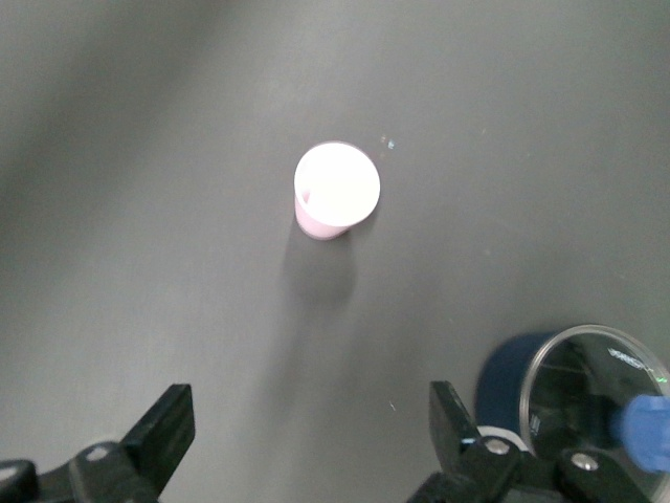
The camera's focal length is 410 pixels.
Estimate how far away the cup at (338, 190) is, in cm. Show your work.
Physical span: about 7.8 cm
Edges: (295, 190), (379, 190)
Apparent span = 379 - 295 = 84 px
Distance = focal length * physical span / apparent span = 410 * 7.8 / 84 = 38.1 cm
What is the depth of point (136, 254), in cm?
38.2
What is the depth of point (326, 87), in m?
0.47
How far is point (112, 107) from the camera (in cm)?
40.6
